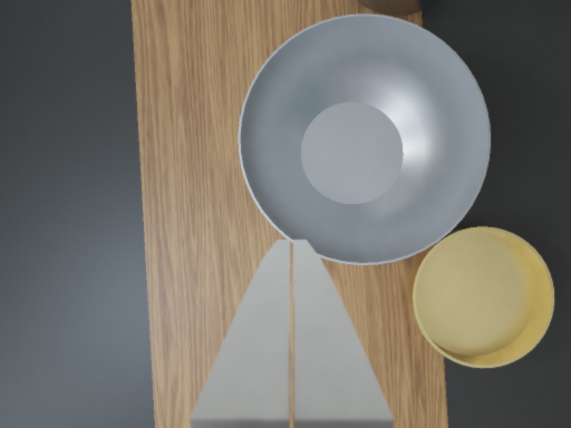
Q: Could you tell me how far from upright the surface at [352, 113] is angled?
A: 90 degrees.
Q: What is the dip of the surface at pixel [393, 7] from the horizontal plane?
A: 90 degrees.
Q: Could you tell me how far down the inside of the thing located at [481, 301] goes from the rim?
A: 19 mm.
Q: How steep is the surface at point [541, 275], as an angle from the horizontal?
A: 86 degrees.
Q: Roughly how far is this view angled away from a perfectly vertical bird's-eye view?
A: 1 degree.
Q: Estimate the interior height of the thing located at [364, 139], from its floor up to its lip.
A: 60 mm.
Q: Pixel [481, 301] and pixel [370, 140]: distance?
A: 133 mm.
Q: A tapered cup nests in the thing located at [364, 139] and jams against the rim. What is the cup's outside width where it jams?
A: 142 mm.
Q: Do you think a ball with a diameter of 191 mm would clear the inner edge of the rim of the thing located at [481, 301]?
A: No.
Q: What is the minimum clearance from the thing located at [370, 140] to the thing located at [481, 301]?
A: 18 mm.
